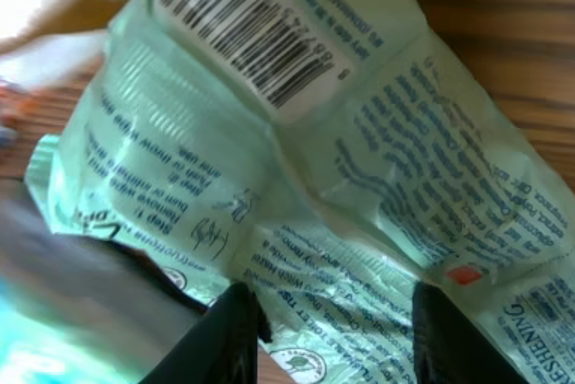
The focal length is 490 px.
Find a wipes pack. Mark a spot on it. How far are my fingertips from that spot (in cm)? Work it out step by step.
Where the fingertips would meet: pixel (348, 311), depth ≈ 9.5 cm
Wipes pack: pixel (288, 149), depth ≈ 7.7 cm
Ahead = object depth - fingertip depth = 7.7 - 9.5 = -1.8 cm
Right of the fingertips ≈ -0.9 cm
Down from the fingertips ≈ -3.2 cm
Distance = √(ahead² + right² + down²) = √((-1.8)² + (-0.9)² + (-3.2)²) = 3.8 cm
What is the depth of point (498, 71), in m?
0.094
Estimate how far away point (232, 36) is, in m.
0.073
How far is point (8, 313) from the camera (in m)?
0.108
